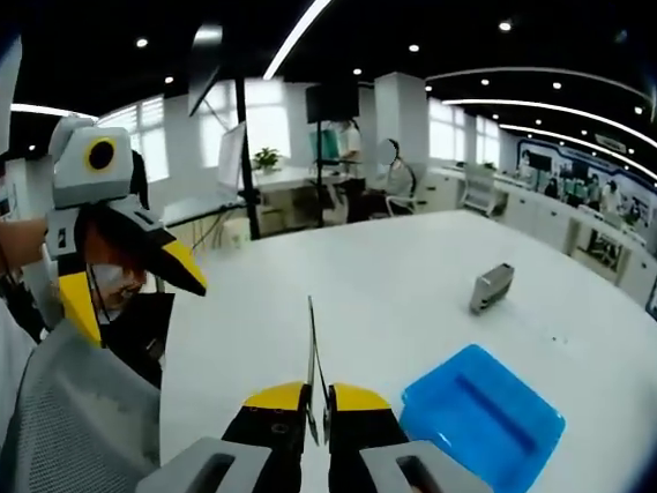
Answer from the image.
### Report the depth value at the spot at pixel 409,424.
18.7cm

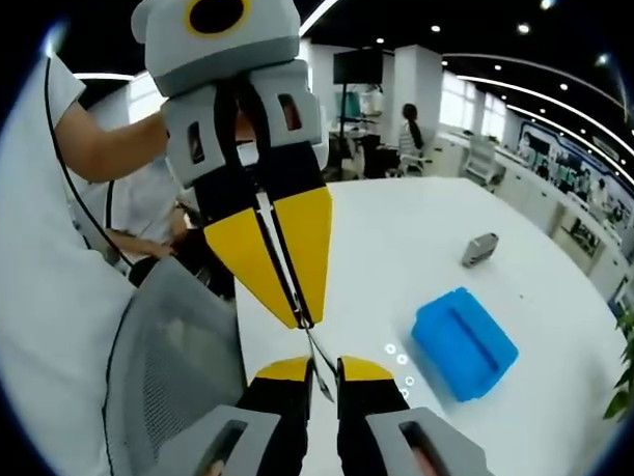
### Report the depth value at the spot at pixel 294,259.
7.4cm

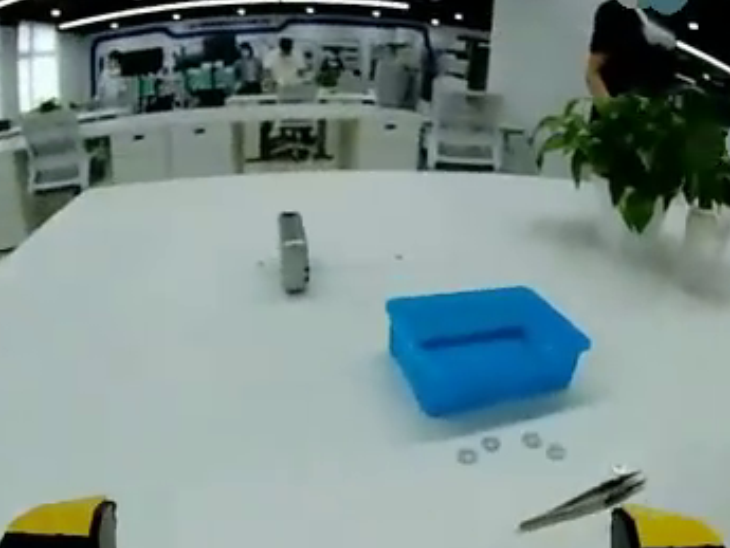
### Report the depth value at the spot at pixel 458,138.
291.2cm

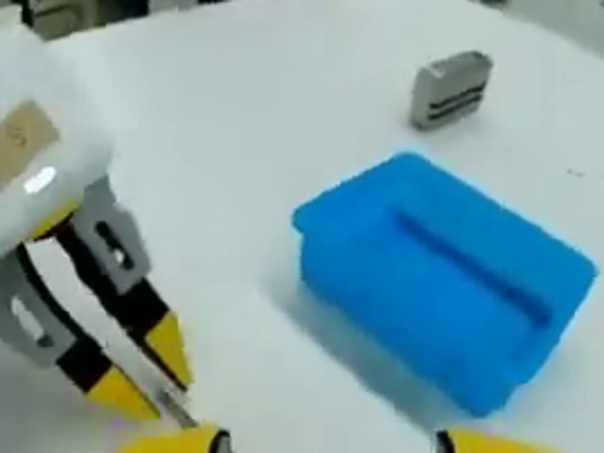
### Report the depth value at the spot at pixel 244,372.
26.1cm

